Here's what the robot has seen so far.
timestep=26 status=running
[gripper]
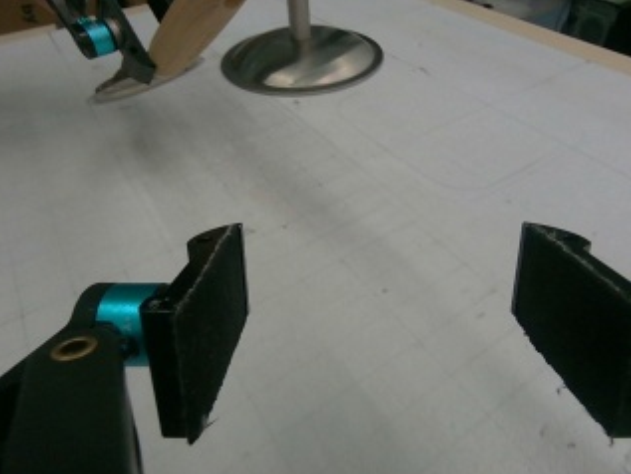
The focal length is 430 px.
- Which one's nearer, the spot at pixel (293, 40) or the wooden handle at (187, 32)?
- The wooden handle at (187, 32).
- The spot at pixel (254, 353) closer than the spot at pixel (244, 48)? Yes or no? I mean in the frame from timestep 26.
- Yes.
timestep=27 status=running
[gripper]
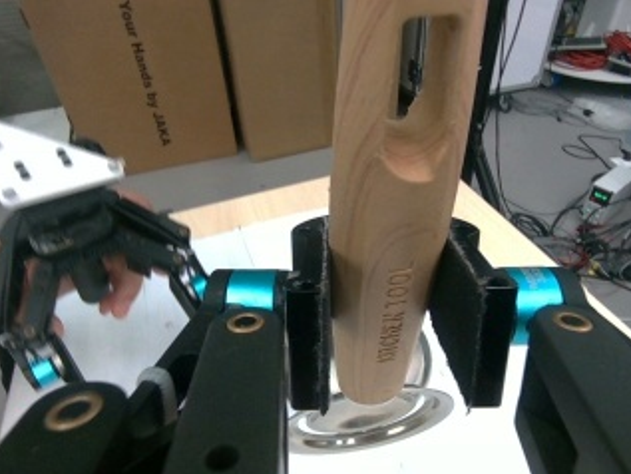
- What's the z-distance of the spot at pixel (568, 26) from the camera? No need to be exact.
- 240cm.
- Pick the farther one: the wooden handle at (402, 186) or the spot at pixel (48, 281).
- The spot at pixel (48, 281).
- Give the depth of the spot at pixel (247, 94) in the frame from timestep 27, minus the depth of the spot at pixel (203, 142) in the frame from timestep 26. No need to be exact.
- 147cm.
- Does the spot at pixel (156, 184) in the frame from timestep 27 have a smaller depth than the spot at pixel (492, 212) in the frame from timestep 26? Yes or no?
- No.
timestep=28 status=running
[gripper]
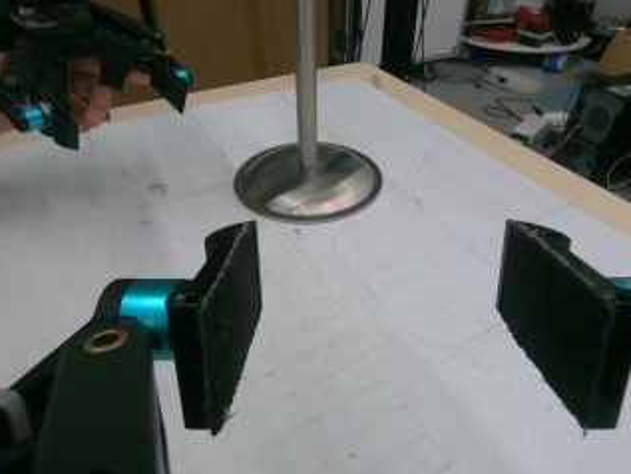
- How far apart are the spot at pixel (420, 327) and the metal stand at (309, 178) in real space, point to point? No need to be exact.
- 19cm.
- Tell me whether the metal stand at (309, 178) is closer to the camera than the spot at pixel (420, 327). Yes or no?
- No.
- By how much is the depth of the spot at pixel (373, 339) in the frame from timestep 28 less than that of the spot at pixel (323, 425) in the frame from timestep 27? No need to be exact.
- 6cm.
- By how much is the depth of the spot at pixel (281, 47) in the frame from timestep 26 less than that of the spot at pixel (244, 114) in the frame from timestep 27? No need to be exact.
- 143cm.
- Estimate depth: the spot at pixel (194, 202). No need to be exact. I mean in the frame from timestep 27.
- 178cm.
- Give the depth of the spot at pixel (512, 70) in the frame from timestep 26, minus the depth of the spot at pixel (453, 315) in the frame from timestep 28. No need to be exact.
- 6cm.
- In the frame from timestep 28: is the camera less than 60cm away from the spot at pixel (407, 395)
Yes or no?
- Yes.
